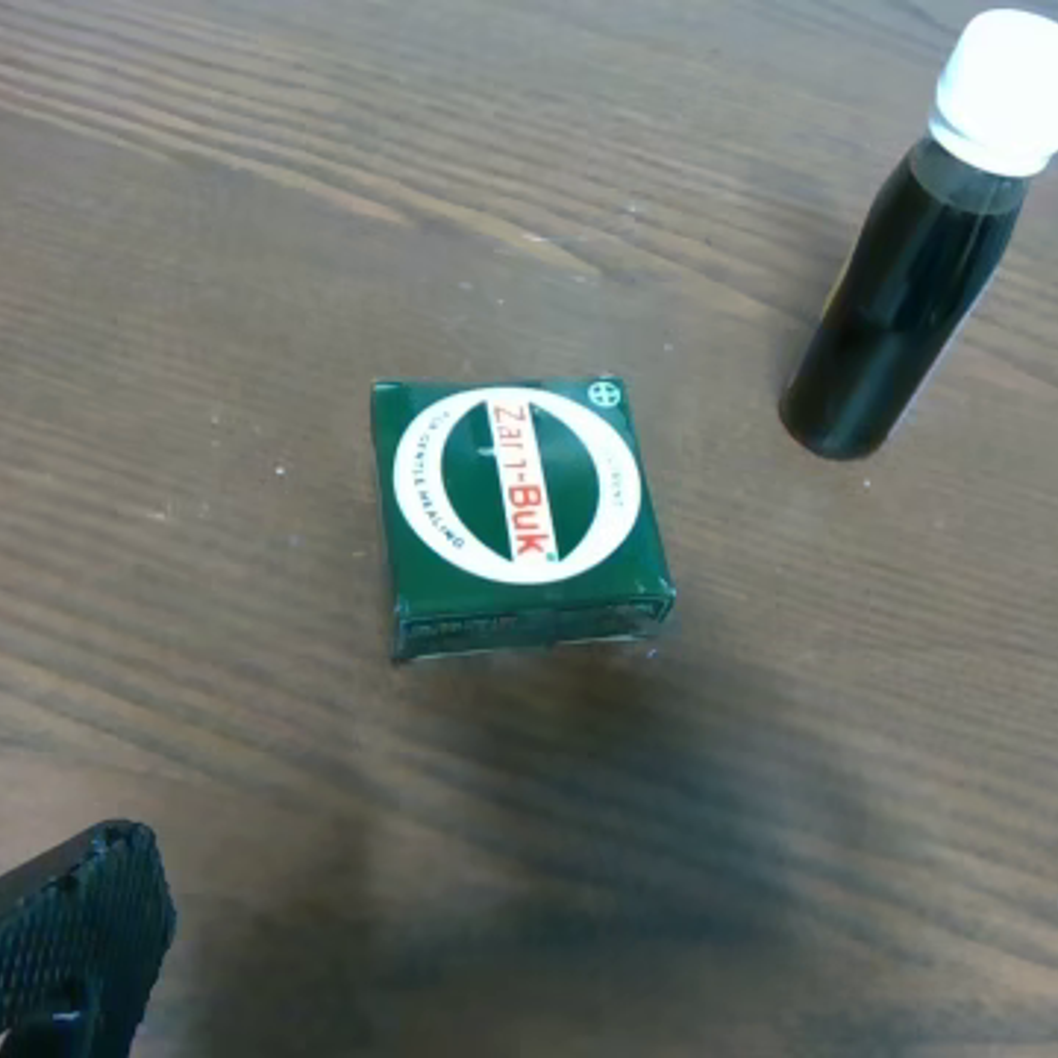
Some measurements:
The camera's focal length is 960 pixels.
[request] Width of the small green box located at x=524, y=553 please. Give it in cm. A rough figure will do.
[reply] 6 cm or so.
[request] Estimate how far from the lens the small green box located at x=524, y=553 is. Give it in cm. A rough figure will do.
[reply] Roughly 21 cm from the viewpoint.
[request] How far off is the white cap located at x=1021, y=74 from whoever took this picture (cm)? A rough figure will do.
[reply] Close to 19 cm.
